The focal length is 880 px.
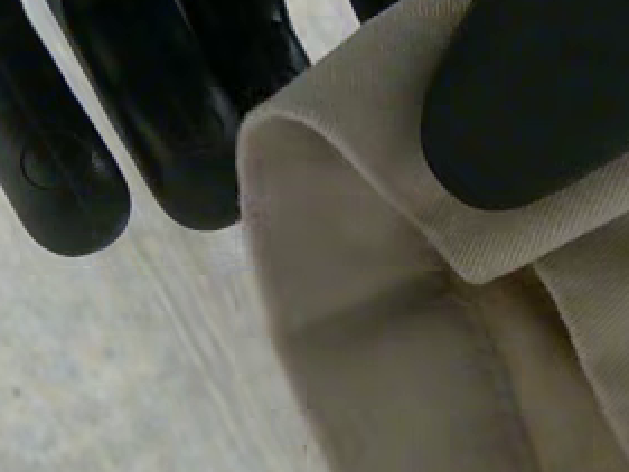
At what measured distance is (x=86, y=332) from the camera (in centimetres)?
63.9

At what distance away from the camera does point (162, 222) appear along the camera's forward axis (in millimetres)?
669

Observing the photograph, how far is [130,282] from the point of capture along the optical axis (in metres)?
0.66

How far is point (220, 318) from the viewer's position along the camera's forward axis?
0.67 m

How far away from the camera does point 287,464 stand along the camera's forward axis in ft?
2.20

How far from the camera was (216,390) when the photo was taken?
0.66 metres

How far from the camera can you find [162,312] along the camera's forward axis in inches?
25.94

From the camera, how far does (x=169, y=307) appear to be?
661 mm
